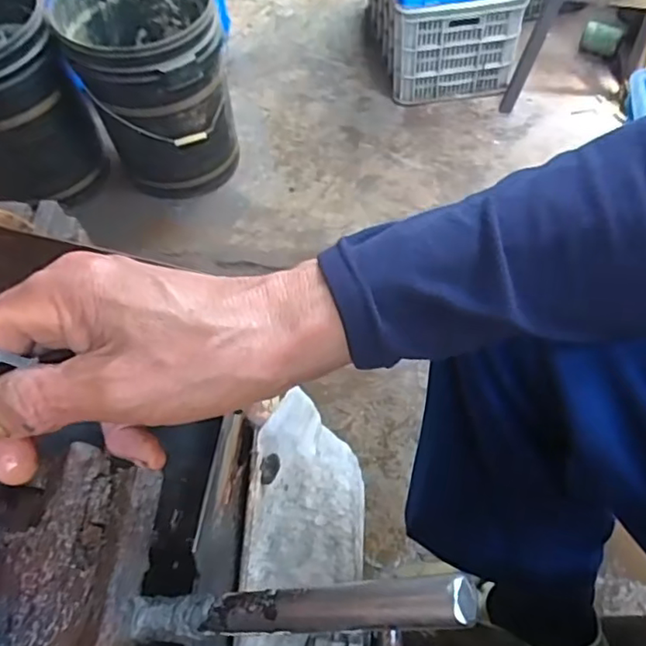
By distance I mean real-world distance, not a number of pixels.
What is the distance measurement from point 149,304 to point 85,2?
1611mm

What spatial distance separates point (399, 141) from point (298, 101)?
1.215 feet

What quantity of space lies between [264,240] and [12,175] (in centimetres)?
63.1

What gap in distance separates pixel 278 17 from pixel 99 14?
2.665 feet

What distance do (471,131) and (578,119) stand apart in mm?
332

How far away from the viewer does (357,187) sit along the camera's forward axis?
1.68 m

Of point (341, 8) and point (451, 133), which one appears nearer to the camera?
point (451, 133)

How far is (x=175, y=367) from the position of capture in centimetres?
21.1

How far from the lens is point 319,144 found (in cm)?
182.3

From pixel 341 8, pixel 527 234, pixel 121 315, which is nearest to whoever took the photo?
pixel 121 315

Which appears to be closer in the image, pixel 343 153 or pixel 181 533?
pixel 181 533

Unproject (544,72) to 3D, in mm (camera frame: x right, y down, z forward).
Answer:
(689, -770, 1884)

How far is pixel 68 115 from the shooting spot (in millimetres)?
1611

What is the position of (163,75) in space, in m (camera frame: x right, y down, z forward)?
(-0.342, -0.530, 1.387)

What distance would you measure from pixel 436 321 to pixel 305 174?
157.2 cm

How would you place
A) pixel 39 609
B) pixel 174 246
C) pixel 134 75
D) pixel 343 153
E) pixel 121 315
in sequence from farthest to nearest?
pixel 343 153
pixel 174 246
pixel 134 75
pixel 39 609
pixel 121 315

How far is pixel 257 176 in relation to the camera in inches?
69.06

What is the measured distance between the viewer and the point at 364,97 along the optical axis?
194.2 centimetres

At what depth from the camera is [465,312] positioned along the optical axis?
23.6 cm

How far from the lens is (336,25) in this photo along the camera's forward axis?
7.198 feet

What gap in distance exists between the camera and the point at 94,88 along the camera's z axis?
4.764 ft

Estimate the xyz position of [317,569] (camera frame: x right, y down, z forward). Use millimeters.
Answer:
(-4, 198, 459)

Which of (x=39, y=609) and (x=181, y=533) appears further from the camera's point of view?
(x=181, y=533)
